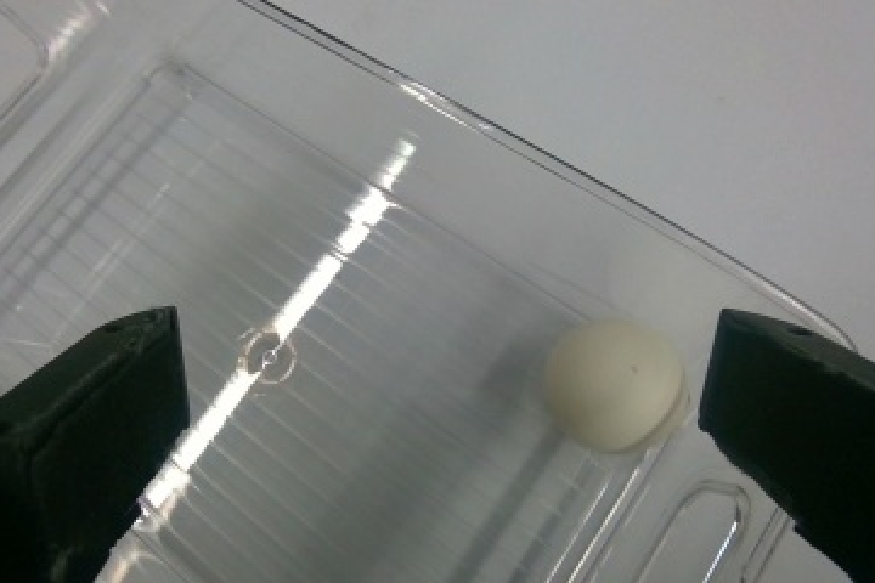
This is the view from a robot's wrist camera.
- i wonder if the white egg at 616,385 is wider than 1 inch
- yes
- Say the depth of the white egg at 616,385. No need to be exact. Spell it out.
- six inches
